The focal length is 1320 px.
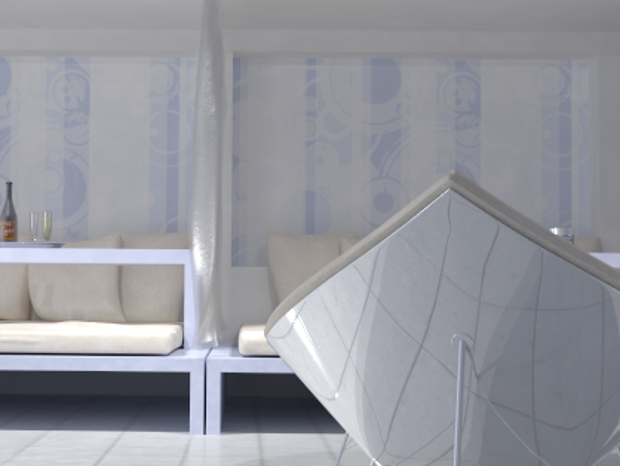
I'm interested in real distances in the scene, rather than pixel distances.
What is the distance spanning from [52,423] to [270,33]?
2733mm

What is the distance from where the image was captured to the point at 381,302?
2352mm

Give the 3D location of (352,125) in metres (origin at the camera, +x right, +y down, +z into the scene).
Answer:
(0.23, -0.60, 7.43)

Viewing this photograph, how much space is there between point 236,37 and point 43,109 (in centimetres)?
117

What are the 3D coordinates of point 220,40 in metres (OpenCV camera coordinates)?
(-0.38, -0.81, 5.57)

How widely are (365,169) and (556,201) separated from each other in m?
1.08

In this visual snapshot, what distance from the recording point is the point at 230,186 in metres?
7.18

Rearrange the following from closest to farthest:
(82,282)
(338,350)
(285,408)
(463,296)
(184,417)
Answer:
(463,296) → (338,350) → (184,417) → (285,408) → (82,282)

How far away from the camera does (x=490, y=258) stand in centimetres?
225

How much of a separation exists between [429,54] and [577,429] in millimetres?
5101

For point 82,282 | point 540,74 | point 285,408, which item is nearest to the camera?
point 285,408

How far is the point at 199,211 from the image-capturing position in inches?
207

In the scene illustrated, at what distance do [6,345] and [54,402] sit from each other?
145 cm

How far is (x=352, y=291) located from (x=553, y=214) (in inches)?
207

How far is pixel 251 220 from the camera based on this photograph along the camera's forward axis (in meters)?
7.38

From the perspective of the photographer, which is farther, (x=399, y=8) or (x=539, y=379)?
(x=399, y=8)

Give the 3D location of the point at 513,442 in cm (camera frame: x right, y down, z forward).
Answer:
(37, 38, 242)

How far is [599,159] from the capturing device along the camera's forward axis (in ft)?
23.9

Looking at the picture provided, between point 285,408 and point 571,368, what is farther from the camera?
point 285,408

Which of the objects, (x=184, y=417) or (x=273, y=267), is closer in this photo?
(x=184, y=417)

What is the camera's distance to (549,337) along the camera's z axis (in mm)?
2313

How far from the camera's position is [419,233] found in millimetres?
2260

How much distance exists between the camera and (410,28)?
721cm
